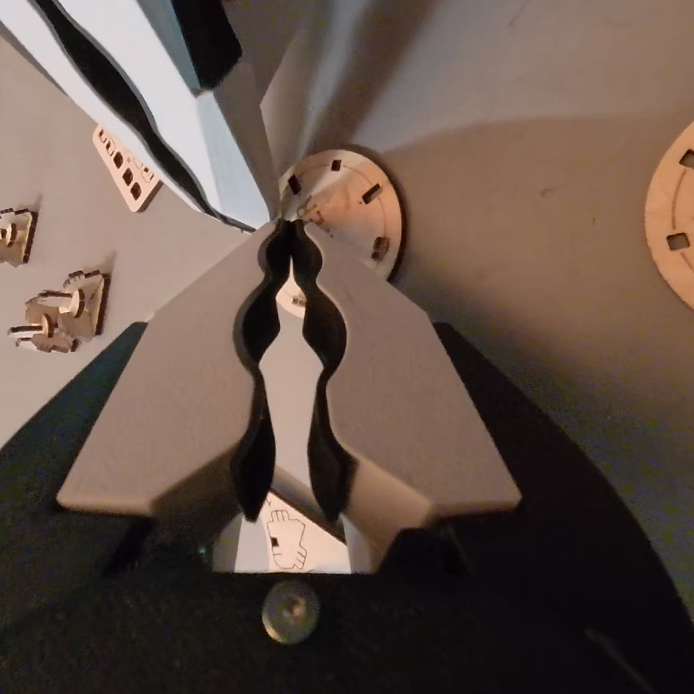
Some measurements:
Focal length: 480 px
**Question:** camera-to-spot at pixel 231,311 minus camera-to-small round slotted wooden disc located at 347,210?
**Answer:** -1.7 inches

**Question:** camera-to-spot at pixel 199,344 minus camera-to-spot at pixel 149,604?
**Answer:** 1.5 inches

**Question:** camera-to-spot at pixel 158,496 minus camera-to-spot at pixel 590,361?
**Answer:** -1.9 inches

